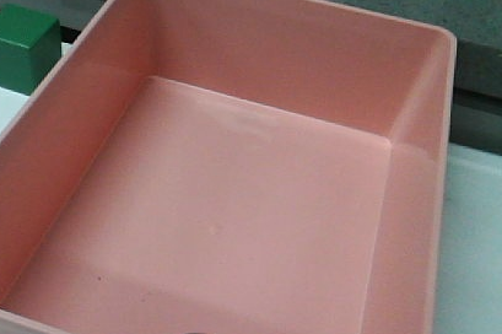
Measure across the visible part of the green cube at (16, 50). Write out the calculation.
Physical size ≈ 6.8 cm
Endpoints: (5, 88), (29, 9)
Size in pixels = sqrt((29 - 5)^2 + (88 - 9)^2) = 83 px
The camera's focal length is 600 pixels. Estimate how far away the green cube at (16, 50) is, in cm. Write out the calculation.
Distance = focal length * physical size / size in pixels = 600 * 6.8 / 83 = 49.2 cm
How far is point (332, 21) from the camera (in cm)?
45.1
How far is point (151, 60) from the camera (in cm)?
52.5
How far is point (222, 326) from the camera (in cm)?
38.0
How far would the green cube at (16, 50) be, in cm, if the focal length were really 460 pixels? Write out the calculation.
Distance = focal length * physical size / size in pixels = 460 * 6.8 / 83 = 37.7 cm
